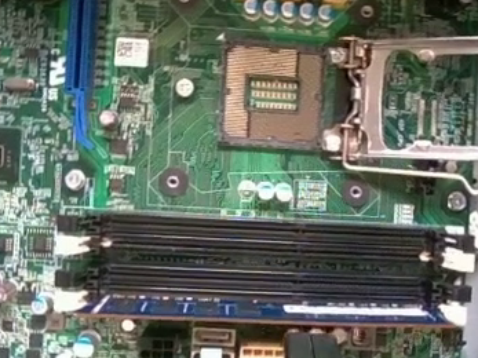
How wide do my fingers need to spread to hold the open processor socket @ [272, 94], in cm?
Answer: around 4.0 centimeters
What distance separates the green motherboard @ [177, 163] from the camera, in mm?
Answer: around 220 millimeters
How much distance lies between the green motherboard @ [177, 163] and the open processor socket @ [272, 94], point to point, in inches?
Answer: around 1.9 inches
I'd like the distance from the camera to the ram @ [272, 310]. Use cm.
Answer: around 20.5 centimeters
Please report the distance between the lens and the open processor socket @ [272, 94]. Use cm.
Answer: around 22.1 centimeters
